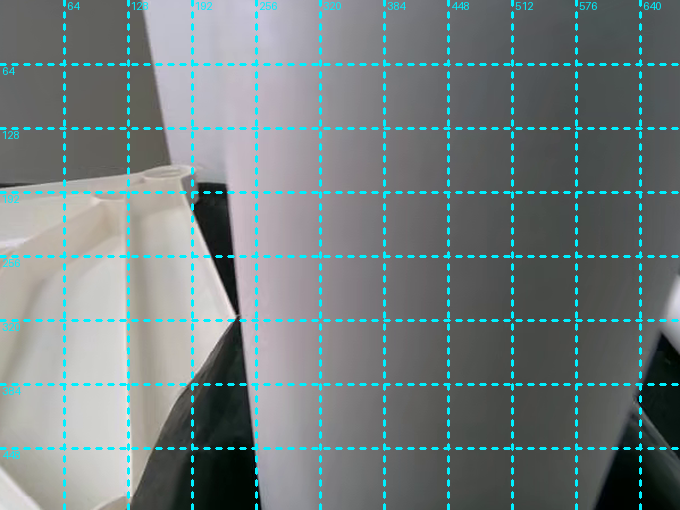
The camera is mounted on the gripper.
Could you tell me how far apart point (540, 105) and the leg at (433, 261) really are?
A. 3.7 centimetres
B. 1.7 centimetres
B

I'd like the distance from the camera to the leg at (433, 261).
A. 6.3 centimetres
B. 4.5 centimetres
B

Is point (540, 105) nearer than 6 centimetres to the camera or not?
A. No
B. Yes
B

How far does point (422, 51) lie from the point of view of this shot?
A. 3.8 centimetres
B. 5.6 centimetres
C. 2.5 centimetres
A

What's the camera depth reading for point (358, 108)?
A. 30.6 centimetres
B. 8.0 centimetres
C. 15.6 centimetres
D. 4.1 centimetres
D

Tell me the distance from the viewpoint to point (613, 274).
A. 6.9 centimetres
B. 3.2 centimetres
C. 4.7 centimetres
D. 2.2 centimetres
C

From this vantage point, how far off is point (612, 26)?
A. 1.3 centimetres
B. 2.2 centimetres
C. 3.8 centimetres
C

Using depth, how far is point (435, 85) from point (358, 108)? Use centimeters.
0.7 centimetres

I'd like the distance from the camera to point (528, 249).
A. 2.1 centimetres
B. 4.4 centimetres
B

